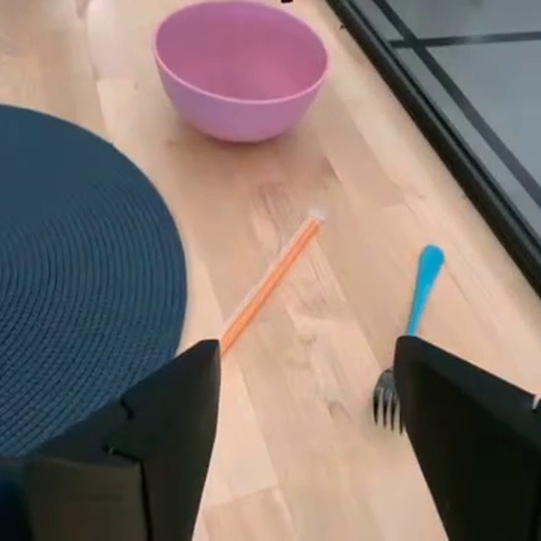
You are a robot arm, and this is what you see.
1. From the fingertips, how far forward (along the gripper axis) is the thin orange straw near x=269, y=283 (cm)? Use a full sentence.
The thin orange straw near x=269, y=283 lies ahead of the gripper tips, along the gripper axis, by 24.6 centimeters.
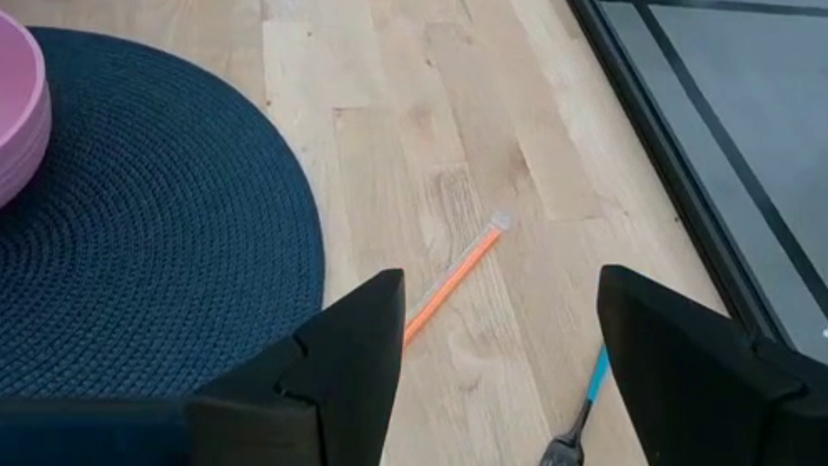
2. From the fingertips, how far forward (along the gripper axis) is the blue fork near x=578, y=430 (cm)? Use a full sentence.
The blue fork near x=578, y=430 lies ahead of the gripper tips, along the gripper axis, by 14.4 centimeters.
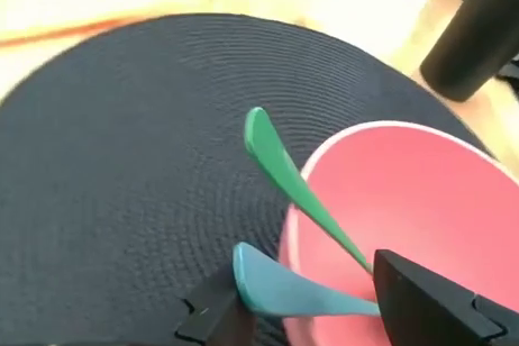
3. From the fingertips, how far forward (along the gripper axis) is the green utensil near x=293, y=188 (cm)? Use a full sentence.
The green utensil near x=293, y=188 lies ahead of the gripper tips, along the gripper axis, by 2.3 centimeters.
